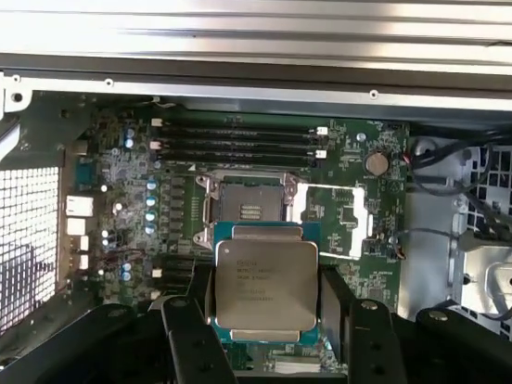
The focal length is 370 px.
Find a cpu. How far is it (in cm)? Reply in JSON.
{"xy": [264, 284], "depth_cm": 15.4}
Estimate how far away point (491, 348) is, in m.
0.091
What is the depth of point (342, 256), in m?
0.342
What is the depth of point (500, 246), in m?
0.259
